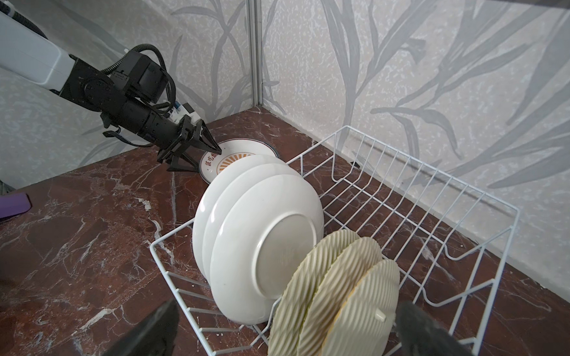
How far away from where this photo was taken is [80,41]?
505mm

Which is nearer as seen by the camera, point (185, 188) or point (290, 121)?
point (185, 188)

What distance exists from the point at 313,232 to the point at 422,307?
8.64 inches

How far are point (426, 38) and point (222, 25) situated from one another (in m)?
0.555

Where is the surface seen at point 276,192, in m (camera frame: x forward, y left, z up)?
(0.276, 0.011, -0.018)

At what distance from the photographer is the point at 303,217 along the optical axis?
301 millimetres

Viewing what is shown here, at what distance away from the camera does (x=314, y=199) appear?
330 millimetres

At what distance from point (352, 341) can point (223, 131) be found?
24.55 inches

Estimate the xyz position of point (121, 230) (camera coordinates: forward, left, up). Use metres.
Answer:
(0.430, 0.322, -0.096)

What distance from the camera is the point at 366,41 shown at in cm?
50.2

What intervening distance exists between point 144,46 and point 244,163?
1.147 ft

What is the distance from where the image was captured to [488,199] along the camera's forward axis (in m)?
0.441

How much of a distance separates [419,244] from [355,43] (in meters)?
0.437

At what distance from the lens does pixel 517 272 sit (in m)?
0.403

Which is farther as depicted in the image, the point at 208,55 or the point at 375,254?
the point at 208,55

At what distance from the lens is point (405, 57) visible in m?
0.458

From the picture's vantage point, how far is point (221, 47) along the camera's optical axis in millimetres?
708

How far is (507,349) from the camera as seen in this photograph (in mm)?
316

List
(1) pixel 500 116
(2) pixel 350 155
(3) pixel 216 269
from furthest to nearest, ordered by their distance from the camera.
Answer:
(2) pixel 350 155 > (1) pixel 500 116 > (3) pixel 216 269

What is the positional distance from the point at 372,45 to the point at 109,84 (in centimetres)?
51.2

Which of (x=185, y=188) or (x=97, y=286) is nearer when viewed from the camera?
(x=97, y=286)

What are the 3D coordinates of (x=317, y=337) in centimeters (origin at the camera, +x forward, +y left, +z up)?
(19.5, -3.0, -13.5)

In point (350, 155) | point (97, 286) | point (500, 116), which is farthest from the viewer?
point (350, 155)
